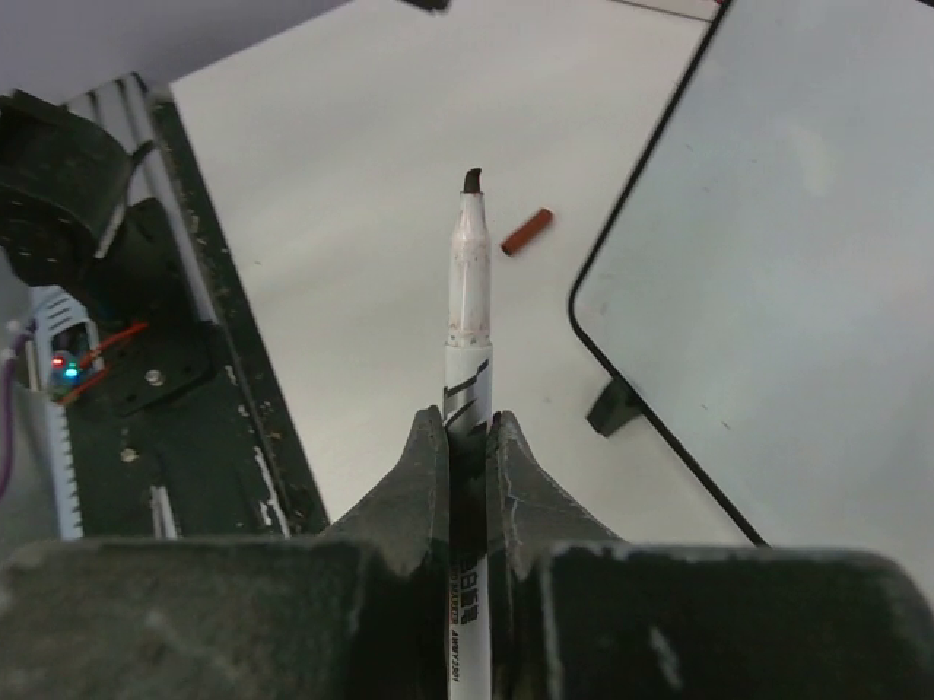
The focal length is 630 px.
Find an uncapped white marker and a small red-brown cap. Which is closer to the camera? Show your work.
Uncapped white marker: pixel (466, 292), depth ~ 12.1 cm
Small red-brown cap: pixel (527, 232), depth ~ 43.3 cm
Comparison: 12.1 < 43.3
Closer: uncapped white marker
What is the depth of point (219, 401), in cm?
41.1
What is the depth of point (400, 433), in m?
0.379
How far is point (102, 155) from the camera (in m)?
0.369
